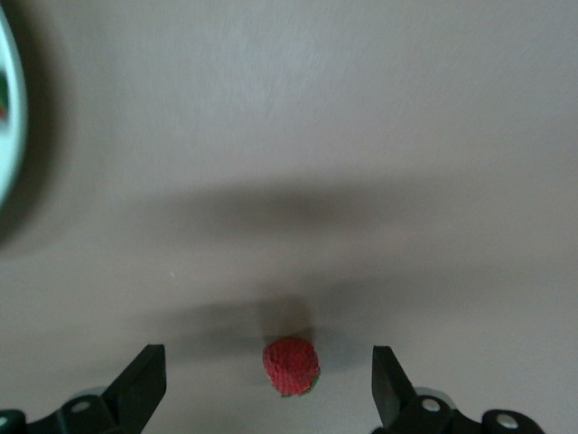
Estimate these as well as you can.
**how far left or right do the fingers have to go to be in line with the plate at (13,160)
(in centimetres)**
12.2 to the left

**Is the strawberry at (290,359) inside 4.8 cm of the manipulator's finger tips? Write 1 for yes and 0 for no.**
1

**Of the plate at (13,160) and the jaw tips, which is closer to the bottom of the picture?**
the jaw tips

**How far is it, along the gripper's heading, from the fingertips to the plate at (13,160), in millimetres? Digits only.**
8

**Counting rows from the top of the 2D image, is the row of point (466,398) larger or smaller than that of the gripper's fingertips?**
larger

